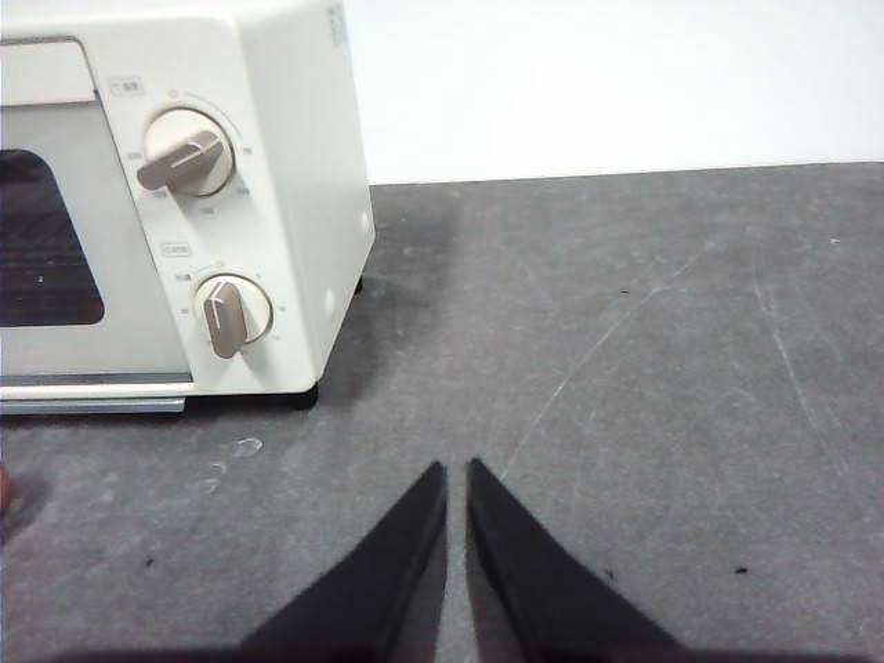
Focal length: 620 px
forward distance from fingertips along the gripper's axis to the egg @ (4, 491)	13.9 centimetres.
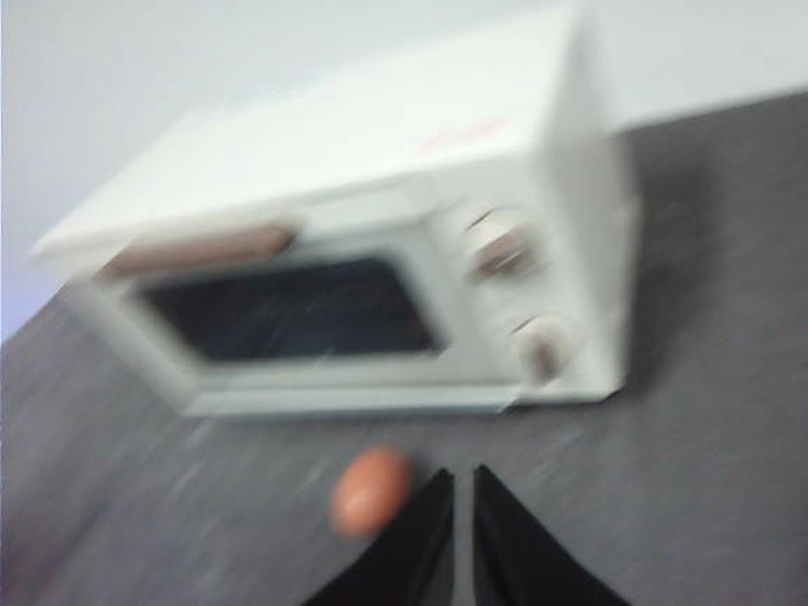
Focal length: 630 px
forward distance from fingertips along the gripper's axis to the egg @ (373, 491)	22.4 centimetres.
